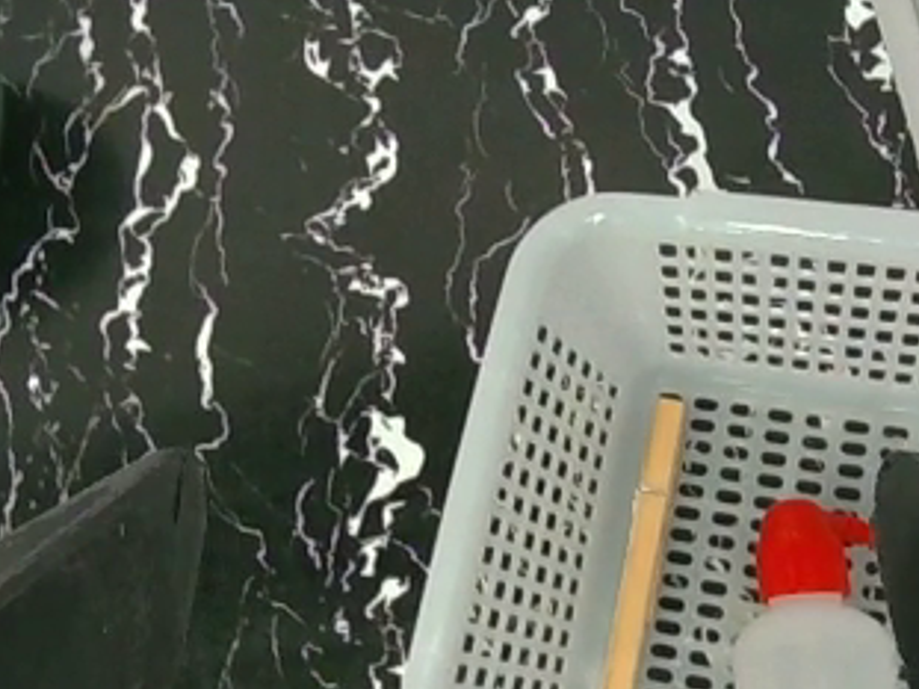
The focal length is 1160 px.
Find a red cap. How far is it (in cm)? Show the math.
Location: (799, 551)
Endpoints: (757, 550), (846, 550)
Size in pixels = 846 - 757 = 89 px
True size: about 3.2 cm
Distance = focal length * true size / size in pixels = 1160 * 3.2 / 89 = 41.7 cm
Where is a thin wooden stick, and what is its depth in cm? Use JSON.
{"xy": [633, 622], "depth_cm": 45.6}
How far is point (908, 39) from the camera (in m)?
0.54
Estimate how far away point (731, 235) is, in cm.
41.9
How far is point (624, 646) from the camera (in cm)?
45.3
